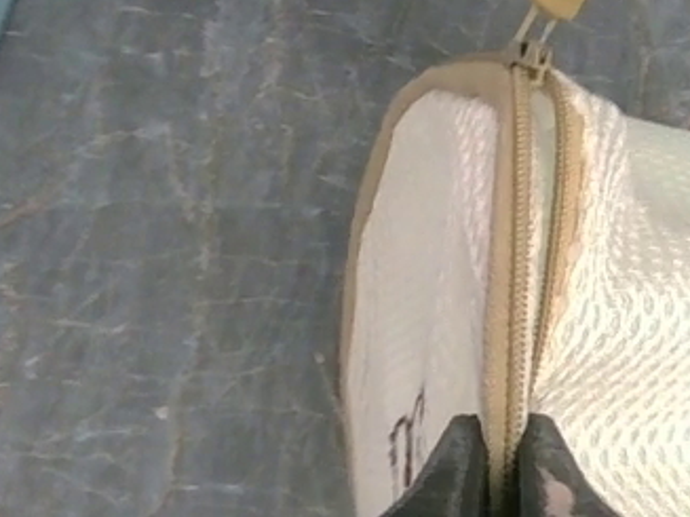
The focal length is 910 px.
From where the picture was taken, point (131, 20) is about 34 cm away.
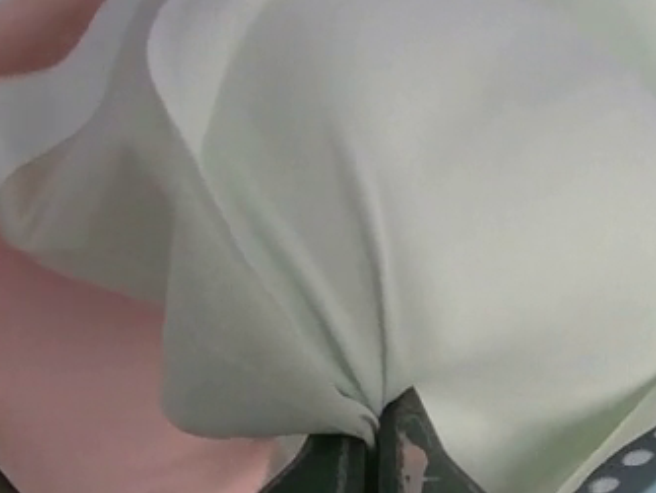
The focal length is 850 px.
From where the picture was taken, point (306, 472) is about 10 cm away.
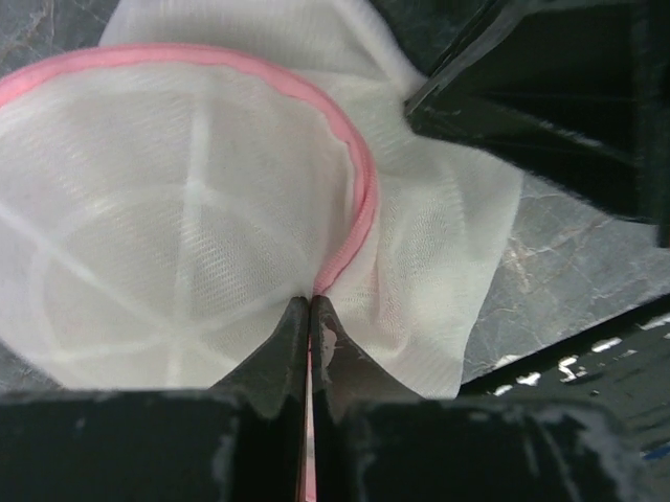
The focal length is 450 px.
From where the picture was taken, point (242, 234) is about 13 cm away.
